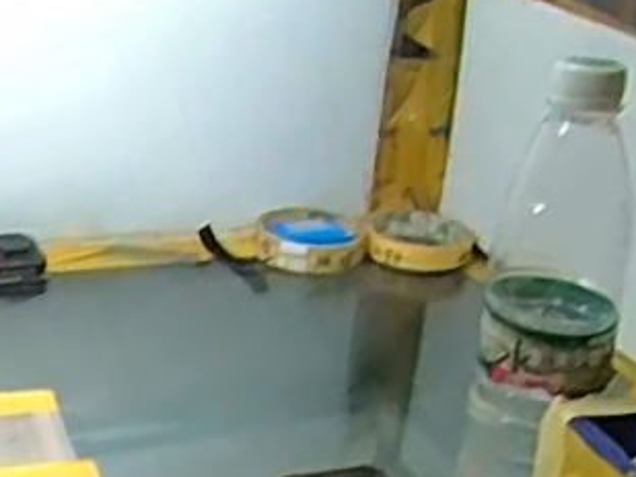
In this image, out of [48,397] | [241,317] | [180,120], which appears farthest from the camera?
[180,120]

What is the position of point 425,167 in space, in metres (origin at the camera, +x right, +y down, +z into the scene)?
(0.092, -0.061, 1.013)

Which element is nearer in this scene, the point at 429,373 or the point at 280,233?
the point at 280,233

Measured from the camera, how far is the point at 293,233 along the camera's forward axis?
91.2 centimetres

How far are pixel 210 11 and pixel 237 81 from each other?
0.225ft

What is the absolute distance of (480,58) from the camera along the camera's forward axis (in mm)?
946

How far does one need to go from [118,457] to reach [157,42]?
398 mm

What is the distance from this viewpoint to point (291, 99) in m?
1.038

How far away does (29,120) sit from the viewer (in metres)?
1.236

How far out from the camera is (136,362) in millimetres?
949

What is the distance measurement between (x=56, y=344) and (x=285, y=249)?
0.695 ft

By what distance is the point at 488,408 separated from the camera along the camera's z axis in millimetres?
565

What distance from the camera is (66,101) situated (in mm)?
1212

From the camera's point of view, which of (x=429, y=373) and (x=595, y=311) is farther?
(x=429, y=373)

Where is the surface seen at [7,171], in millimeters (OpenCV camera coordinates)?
(-333, -72, 1266)

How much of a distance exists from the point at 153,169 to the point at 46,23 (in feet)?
0.627

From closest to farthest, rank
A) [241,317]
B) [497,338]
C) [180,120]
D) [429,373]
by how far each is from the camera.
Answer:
[497,338] < [241,317] < [429,373] < [180,120]

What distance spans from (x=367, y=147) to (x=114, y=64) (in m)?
0.310

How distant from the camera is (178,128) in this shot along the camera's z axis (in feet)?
3.748

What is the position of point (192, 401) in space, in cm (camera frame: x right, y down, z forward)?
(-10.1, 13.1, 94.9)

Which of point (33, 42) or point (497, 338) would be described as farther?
point (33, 42)

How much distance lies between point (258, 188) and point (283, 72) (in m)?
0.119

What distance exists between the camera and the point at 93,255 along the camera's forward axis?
87.6 centimetres
